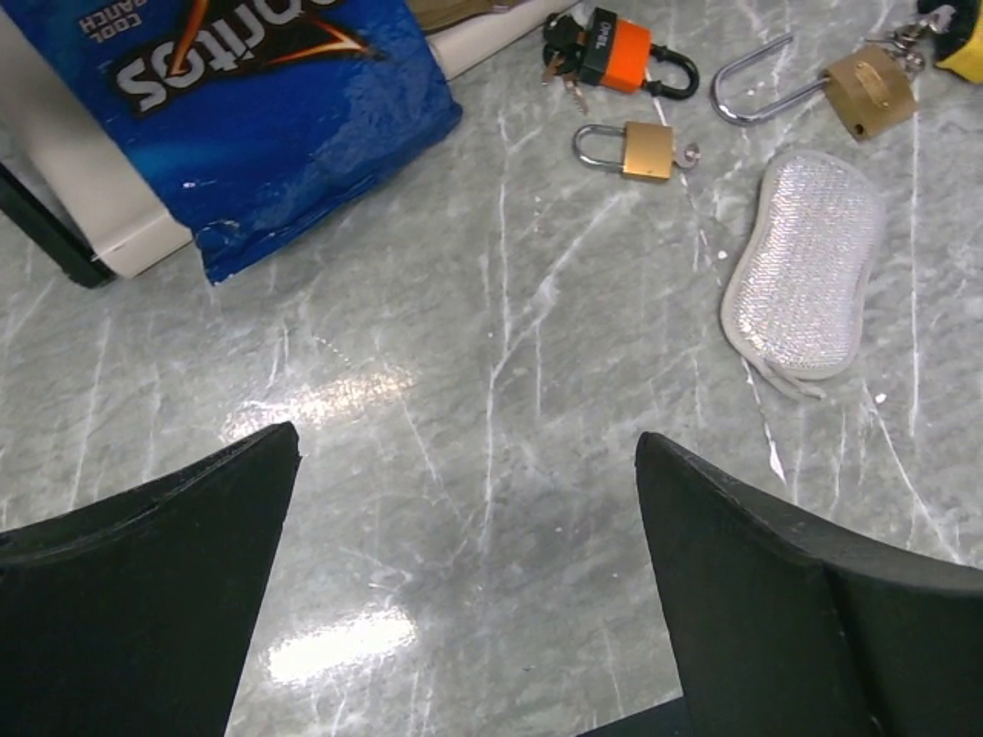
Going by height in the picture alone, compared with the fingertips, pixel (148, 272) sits higher.
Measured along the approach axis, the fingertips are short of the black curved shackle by 12.6 in.
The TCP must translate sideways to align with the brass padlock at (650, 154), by 4.2 in to the right.
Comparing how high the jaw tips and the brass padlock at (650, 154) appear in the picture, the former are lower.
